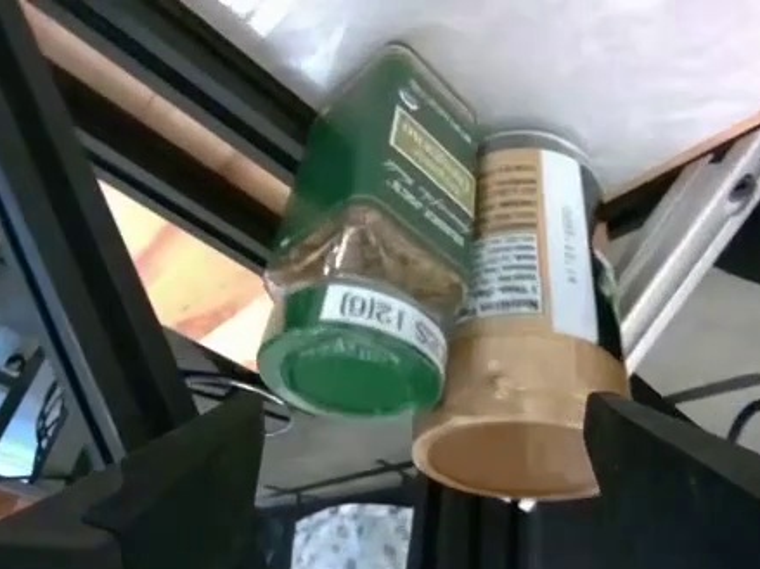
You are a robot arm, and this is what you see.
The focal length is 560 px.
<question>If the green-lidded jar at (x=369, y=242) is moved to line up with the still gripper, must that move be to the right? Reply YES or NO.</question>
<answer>YES.</answer>
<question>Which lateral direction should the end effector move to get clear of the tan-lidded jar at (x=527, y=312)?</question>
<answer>left</answer>
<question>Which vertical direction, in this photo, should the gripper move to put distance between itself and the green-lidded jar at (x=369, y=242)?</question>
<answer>down</answer>
